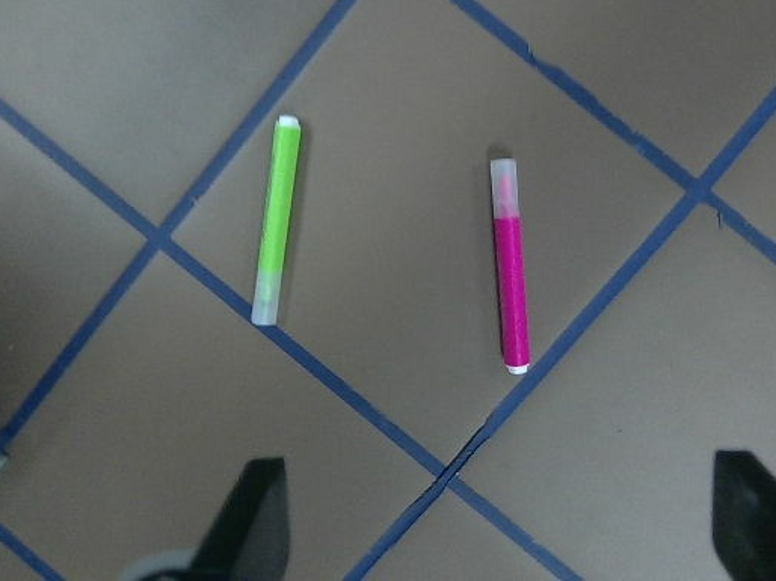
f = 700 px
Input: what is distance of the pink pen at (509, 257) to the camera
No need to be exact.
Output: 422 millimeters.
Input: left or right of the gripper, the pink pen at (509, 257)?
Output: Right.
